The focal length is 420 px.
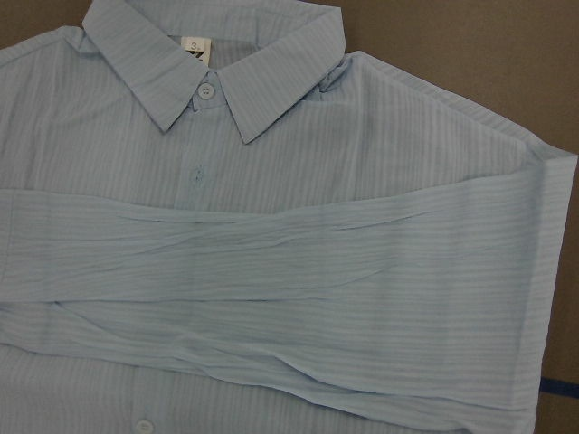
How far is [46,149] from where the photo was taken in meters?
0.34

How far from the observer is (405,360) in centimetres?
28.9

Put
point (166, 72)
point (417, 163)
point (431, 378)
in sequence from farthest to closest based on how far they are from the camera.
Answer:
point (166, 72), point (417, 163), point (431, 378)

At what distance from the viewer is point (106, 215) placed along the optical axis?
1.063 feet

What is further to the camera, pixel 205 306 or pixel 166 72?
pixel 166 72

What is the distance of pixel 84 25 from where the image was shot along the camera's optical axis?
0.34 metres

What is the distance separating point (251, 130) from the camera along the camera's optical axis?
32.4cm

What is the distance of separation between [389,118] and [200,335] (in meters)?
0.21

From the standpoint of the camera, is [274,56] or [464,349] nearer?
[464,349]

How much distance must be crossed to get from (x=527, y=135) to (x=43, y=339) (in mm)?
388

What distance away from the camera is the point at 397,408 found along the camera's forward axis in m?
0.28

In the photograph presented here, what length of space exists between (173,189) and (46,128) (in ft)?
0.39

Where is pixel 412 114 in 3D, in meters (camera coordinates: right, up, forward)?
(0.093, 0.077, 0.317)

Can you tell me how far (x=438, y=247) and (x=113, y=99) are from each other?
27.8cm

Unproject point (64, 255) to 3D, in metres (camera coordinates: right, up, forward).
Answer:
(-0.173, -0.031, 0.321)

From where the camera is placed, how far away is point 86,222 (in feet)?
1.06

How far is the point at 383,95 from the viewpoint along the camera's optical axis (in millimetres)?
320

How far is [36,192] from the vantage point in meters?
0.33

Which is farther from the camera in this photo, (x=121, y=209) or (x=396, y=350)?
(x=121, y=209)

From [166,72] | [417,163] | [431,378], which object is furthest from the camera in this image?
[166,72]

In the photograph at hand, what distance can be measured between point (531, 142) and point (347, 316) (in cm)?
18.6

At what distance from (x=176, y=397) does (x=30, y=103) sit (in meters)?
0.26

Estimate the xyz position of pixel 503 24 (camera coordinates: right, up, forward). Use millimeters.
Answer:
(165, 148, 322)
